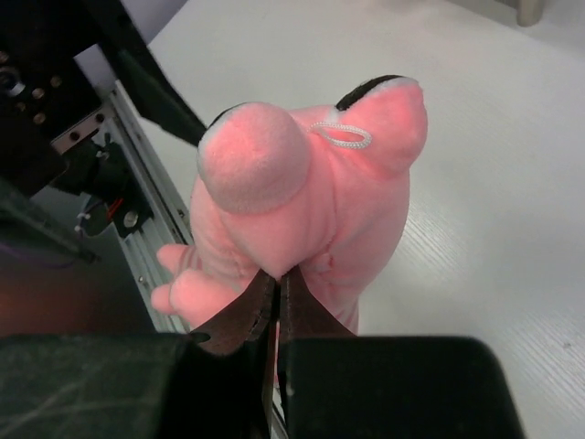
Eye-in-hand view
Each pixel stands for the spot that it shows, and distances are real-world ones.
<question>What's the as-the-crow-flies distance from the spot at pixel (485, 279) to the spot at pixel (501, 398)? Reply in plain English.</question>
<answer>The straight-line distance between the spot at pixel (485, 279) and the spot at pixel (501, 398) is 14.0 inches.</answer>
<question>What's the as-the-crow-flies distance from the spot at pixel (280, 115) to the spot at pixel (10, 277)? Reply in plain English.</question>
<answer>The straight-line distance between the spot at pixel (280, 115) and the spot at pixel (10, 277) is 32.1 inches.</answer>
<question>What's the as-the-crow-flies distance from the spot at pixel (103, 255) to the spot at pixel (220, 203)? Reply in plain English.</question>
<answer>The straight-line distance between the spot at pixel (103, 255) and the spot at pixel (220, 203) is 21.9 inches.</answer>
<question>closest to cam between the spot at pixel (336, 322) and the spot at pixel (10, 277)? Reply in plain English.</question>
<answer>From the camera's viewpoint, the closer of the spot at pixel (336, 322) and the spot at pixel (10, 277) is the spot at pixel (336, 322).</answer>
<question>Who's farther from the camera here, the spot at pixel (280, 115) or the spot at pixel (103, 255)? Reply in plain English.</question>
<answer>Of the spot at pixel (280, 115) and the spot at pixel (103, 255), the camera is farther from the spot at pixel (103, 255).</answer>
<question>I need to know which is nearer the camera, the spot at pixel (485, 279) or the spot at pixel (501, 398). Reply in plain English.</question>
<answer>Of the spot at pixel (485, 279) and the spot at pixel (501, 398), the lower depth value goes to the spot at pixel (501, 398).</answer>
